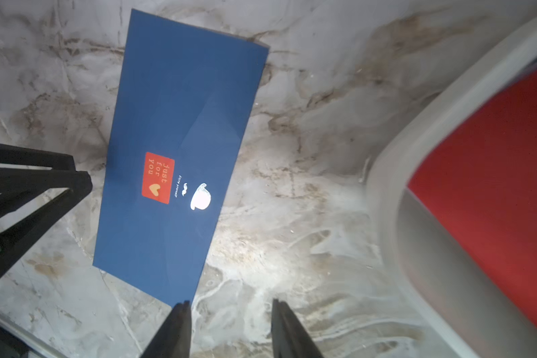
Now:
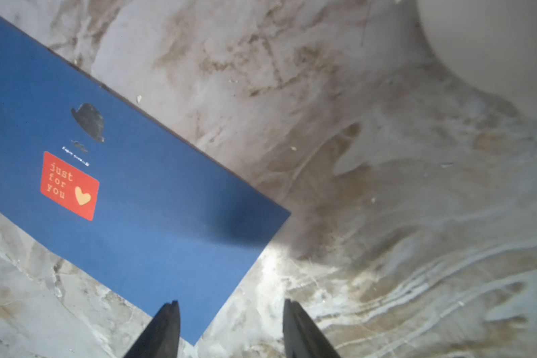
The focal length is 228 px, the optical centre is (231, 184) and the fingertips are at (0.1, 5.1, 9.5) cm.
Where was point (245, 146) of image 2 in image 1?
[264, 221]
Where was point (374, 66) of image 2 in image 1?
[343, 206]
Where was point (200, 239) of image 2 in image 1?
[221, 265]
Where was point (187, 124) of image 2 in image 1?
[234, 197]
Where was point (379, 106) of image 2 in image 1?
[341, 226]
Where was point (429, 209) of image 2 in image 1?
[357, 287]
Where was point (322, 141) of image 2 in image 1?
[308, 233]
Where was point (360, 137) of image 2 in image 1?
[328, 238]
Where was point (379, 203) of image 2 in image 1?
[331, 276]
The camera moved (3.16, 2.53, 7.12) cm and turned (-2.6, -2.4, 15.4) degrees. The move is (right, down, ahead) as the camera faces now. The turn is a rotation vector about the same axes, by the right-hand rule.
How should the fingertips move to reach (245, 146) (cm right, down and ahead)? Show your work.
Same point in image 1: (264, 221)
Lens distortion: small, but non-square pixels can throw off triangulation
Depth: about 10.3 cm
Right of the camera = (x - centre x) * depth / focal length = (245 - 231) * 10.3 / 228 = 0.6 cm
Down from the camera = (y - centre y) * depth / focal length = (146 - 184) * 10.3 / 228 = -1.7 cm
Offset = (right, down, depth) - fingertips = (0.6, -1.7, 10.3) - (0.1, 5.1, 9.5) = (0.5, -6.8, 0.8) cm
Between the fingers? no
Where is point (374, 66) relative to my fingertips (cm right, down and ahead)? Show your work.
Same point in image 1: (343, 206)
Lens distortion: small, but non-square pixels can throw off triangulation
Depth: about 8.3 cm
Right of the camera: about 5.2 cm
Down from the camera: about -4.1 cm
Offset = (right, down, depth) - fingertips = (5.2, -4.1, 8.3) - (0.1, 5.1, 9.5) = (5.1, -9.2, -1.2) cm
Between the fingers? no
